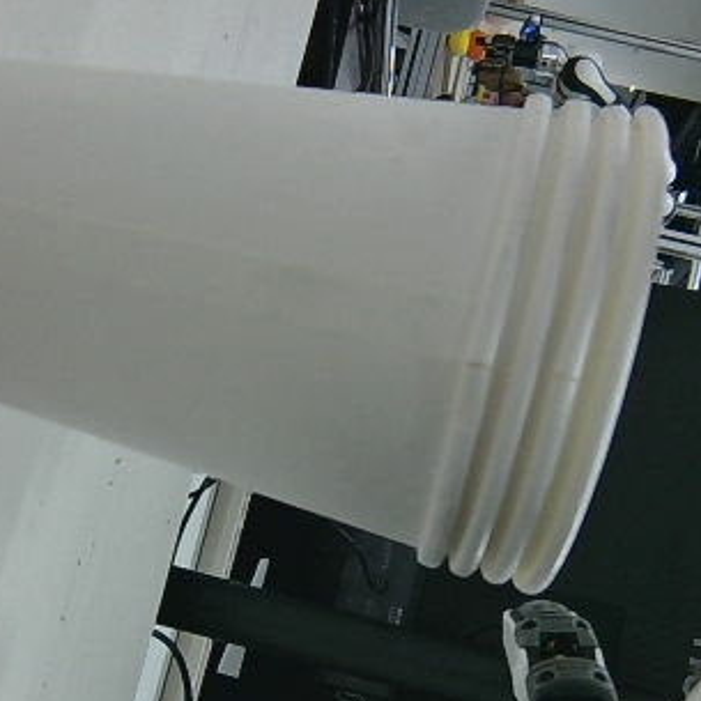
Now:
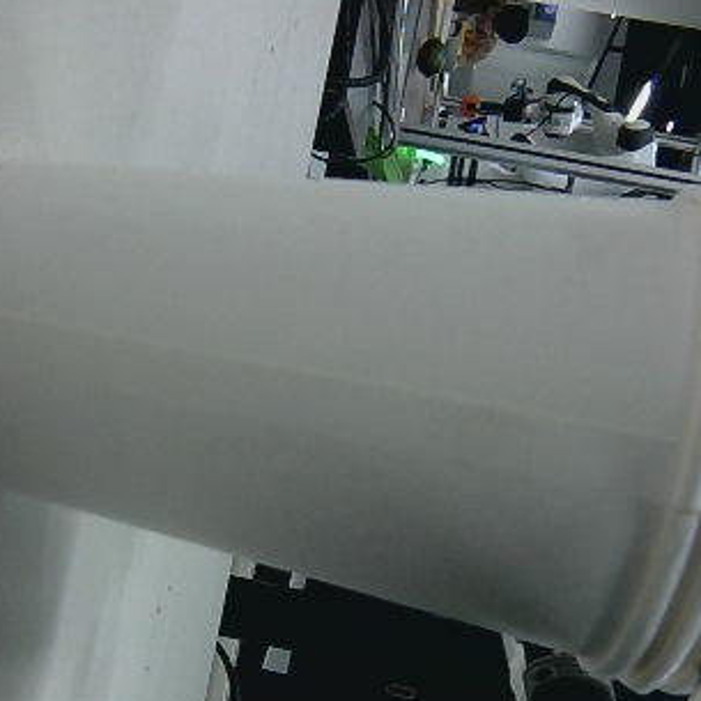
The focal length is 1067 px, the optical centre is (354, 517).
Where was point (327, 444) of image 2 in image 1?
[157, 304]
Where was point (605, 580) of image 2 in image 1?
[410, 441]
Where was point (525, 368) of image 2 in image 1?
[339, 233]
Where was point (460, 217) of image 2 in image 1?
[301, 104]
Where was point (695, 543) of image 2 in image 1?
[488, 401]
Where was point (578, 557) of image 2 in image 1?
[384, 417]
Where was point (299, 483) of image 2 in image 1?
[133, 344]
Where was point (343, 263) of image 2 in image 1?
[183, 136]
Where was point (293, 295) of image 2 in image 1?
[133, 163]
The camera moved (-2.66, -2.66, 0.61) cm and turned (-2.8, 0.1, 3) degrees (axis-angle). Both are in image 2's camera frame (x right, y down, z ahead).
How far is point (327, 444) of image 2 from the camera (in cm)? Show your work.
Same point in image 1: (157, 304)
Lens distortion: small
Without the rotation = (157, 304) rotated by (2.8, -0.1, -3) degrees = (141, 260)
Shift in x = 141 − 327 = -186 px
Pixels from centre = 141 − 354 = -213 px
Depth = (focal length × move right − pixels from centre × move ahead) / shift = (1067 × (-2.66) − (-213) × 0.61) / (-186) = (-2838.22 − (-129.93)) / (-186) = -2708.29 / (-186) = 14.6 cm
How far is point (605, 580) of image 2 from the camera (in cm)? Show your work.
Same point in image 1: (410, 441)
Lens distortion: small
Without the rotation = (410, 441) rotated by (2.8, -0.1, -3) degrees = (403, 386)
Shift in x = 403 − 605 = -202 px
Pixels from centre = 403 − 354 = 49 px
Depth = (focal length × move right − pixels from centre × move ahead) / shift = (1067 × (-2.66) − 49 × 0.61) / (-202) = (-2838.22 − 29.89) / (-202) = -2868.11 / (-202) = 14.2 cm
